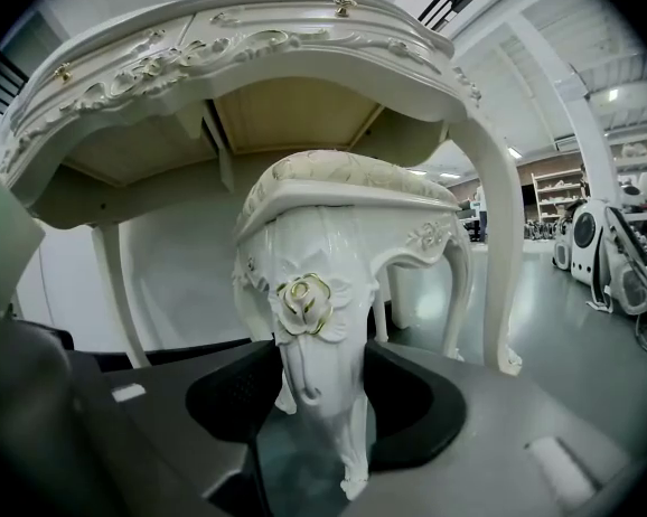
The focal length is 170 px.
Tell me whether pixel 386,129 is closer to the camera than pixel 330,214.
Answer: No.
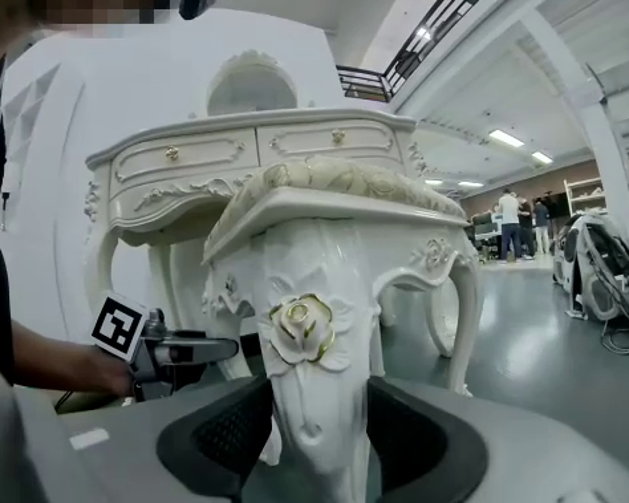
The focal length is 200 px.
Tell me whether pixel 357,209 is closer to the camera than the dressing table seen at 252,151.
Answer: Yes.
